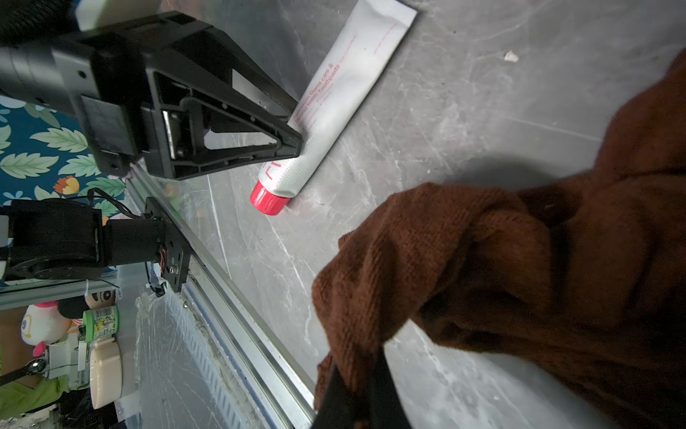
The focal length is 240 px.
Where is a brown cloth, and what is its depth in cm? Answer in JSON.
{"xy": [544, 274], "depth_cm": 8.2}
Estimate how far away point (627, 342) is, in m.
0.077
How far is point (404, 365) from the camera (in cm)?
14.4
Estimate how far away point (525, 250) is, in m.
0.081
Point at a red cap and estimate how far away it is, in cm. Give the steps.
Location: (268, 203)
Edge pixels: (252, 192), (281, 209)
Size in pixels = sqrt((281 - 252)^2 + (209 - 192)^2) = 34 px
Physical size: about 2.6 cm
Distance from the camera = focal length * physical size / size in pixels = 240 * 2.6 / 34 = 18.4 cm
